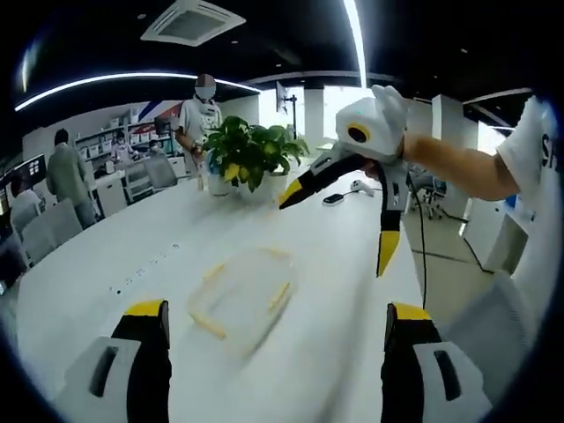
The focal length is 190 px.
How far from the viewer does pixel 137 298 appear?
278mm

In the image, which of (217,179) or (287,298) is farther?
(217,179)

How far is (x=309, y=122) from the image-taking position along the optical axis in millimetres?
4909

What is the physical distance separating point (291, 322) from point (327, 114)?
18.291 feet

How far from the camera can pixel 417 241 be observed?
1784 mm

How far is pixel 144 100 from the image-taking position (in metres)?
3.79

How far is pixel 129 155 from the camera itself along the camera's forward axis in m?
3.23

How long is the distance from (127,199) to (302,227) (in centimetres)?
290.3

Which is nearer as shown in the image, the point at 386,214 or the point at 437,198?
the point at 386,214

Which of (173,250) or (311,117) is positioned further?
(311,117)

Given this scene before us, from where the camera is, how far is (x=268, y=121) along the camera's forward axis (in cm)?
570.8

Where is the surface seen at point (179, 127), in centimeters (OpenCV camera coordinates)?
(-77.7, -71.1, 118.6)

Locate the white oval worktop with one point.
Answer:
(106,264)

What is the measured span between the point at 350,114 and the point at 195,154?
4.257ft

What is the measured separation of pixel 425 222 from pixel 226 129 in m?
2.94

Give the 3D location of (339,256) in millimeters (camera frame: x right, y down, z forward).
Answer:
(145, 90, 421)

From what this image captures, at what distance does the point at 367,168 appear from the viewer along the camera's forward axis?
0.24 metres

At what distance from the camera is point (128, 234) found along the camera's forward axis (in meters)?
0.50
